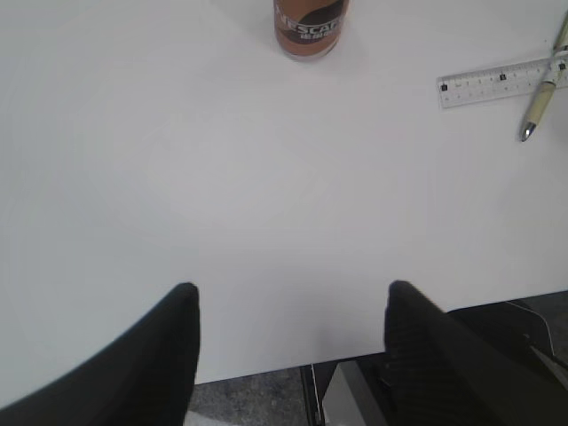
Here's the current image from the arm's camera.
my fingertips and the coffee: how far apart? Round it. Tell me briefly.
I estimate 0.26 m.
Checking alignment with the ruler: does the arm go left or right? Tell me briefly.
Easy: right.
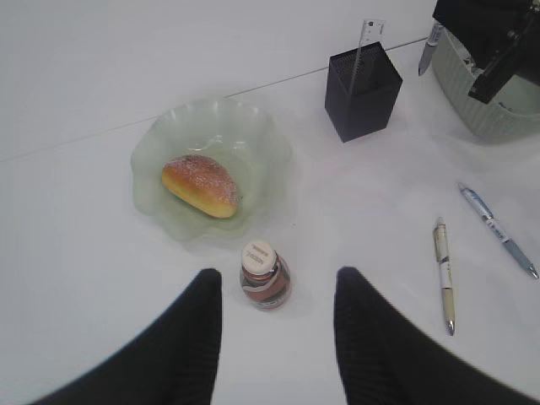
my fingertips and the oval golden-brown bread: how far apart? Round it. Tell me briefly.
I estimate 0.43 m.
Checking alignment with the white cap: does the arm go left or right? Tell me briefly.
Easy: left.
